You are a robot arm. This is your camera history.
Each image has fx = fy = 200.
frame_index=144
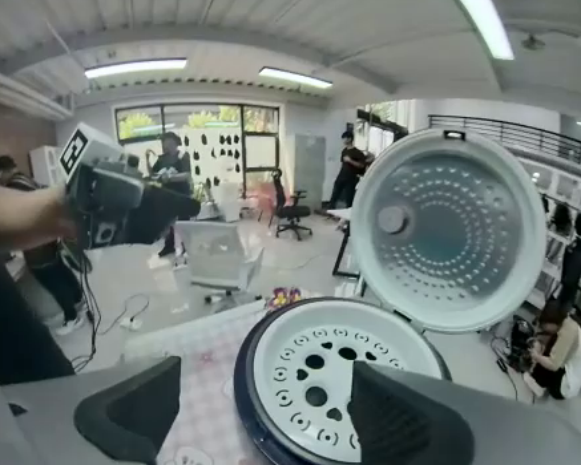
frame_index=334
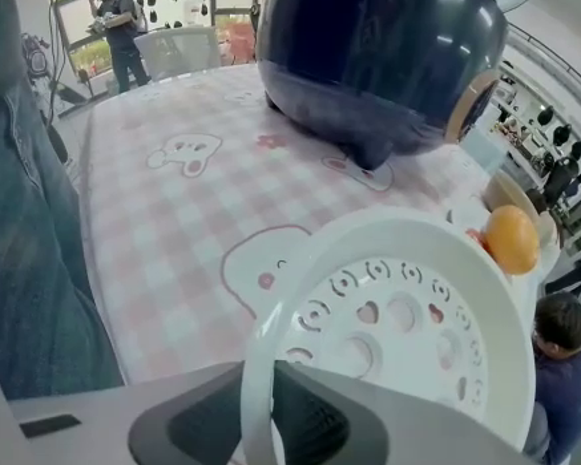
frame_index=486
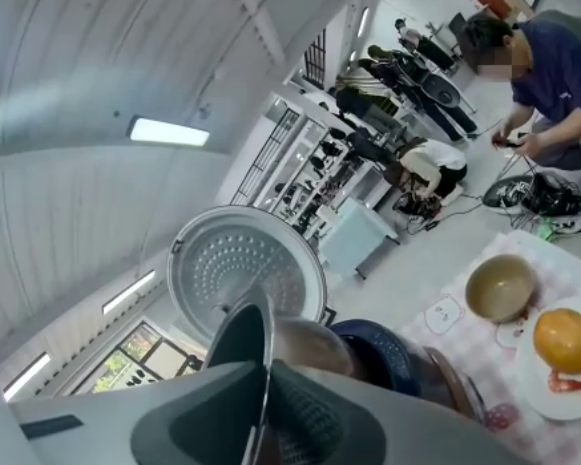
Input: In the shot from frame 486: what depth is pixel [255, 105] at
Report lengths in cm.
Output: 334.5 centimetres
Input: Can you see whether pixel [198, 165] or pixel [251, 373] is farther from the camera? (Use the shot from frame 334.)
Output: Pixel [198, 165]
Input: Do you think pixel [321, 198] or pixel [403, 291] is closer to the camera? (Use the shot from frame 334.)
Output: Pixel [403, 291]
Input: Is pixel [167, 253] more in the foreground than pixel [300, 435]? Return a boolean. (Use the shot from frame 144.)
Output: False
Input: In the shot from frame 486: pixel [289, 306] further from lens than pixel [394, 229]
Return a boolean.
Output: False
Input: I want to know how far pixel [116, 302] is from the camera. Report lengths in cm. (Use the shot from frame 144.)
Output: 159.7 centimetres
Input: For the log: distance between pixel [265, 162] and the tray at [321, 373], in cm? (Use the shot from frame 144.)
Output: 505.3 centimetres
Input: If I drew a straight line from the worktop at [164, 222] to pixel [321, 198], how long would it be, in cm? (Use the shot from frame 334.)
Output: 14.9 centimetres
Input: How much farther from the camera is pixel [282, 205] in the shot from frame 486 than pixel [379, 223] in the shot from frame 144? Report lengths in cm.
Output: 335.5 centimetres
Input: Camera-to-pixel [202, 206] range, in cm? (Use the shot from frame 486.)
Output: 417.4 centimetres
